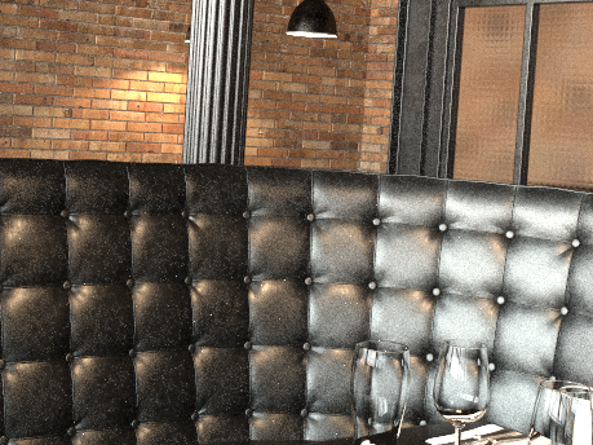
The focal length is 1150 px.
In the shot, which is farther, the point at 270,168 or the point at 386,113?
the point at 386,113

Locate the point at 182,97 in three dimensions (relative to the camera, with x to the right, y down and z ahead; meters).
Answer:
(-0.82, -0.90, 8.19)

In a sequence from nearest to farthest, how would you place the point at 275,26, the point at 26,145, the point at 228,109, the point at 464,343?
1. the point at 464,343
2. the point at 228,109
3. the point at 26,145
4. the point at 275,26

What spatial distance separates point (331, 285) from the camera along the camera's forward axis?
313 cm

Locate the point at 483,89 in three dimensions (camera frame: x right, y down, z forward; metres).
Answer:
(0.62, -0.44, 3.82)

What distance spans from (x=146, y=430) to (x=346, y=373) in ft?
1.84

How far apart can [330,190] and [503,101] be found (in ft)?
2.95

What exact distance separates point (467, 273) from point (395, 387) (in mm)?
1123

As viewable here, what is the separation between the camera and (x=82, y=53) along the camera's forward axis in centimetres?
764

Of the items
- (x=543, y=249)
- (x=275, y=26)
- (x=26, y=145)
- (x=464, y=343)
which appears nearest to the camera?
(x=464, y=343)

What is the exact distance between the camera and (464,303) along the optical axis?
3063 mm

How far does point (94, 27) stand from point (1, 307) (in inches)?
208

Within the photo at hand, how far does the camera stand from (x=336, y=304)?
123 inches

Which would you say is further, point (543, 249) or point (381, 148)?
point (381, 148)

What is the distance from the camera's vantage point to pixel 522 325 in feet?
9.78

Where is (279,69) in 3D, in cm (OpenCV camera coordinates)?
(-13, -117, 869)

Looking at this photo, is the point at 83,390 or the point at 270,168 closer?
the point at 83,390

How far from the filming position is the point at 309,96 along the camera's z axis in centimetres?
890

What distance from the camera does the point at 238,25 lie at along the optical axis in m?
3.57

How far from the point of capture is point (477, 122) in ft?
12.6

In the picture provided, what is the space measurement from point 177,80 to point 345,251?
522cm

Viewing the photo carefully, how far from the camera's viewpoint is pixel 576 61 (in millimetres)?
3519

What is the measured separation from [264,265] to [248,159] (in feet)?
18.2
